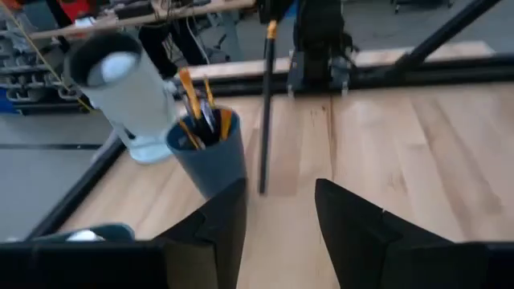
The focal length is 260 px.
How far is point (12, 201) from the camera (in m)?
1.757
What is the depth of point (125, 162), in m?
0.474
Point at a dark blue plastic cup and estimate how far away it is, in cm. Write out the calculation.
Location: (213, 164)
Opposite edges: (180, 163), (242, 150)
Size in pixels = √((242 - 180)² + (163 - 150)²) = 63 px
Physical size ≈ 7.1 cm
Depth = focal length × physical size / size in pixels = 260 × 7.1 / 63 = 29.3 cm
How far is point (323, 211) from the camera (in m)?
0.095
